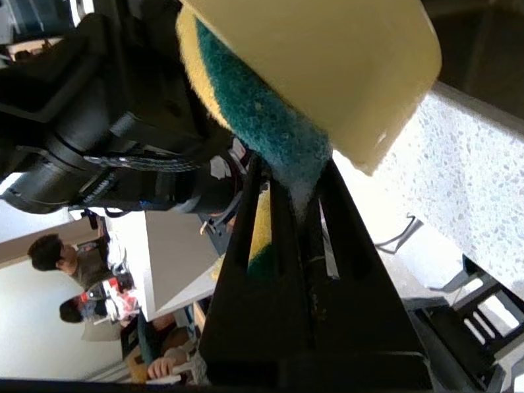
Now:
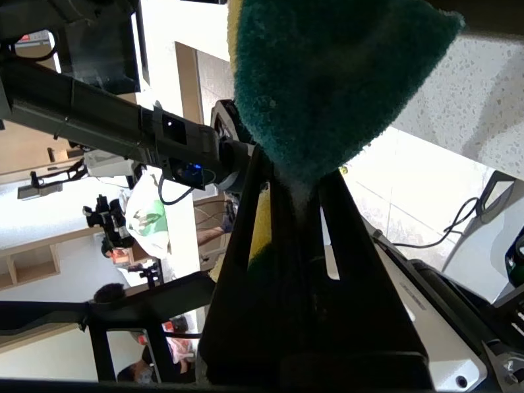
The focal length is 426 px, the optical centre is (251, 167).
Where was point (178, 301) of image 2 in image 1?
out of view
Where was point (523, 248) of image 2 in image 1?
hidden
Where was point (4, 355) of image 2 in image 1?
out of view
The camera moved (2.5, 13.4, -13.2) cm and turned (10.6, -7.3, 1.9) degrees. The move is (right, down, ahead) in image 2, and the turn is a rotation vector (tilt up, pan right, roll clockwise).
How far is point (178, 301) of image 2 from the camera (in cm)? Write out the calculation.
Same point in image 1: out of view, so can't triangulate
Estimated depth ≈ 35.9 cm
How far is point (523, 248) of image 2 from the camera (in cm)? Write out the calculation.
Same point in image 1: hidden, so can't triangulate
Estimated depth ≈ 101.1 cm
